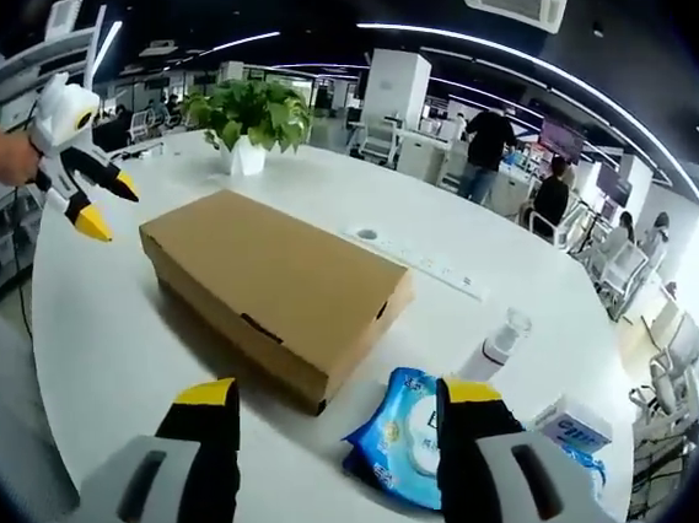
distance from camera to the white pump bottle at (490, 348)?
197 mm.
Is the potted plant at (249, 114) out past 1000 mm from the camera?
No.
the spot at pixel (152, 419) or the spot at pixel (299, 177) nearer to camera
The spot at pixel (152, 419).
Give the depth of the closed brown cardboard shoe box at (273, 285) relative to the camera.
211 mm.
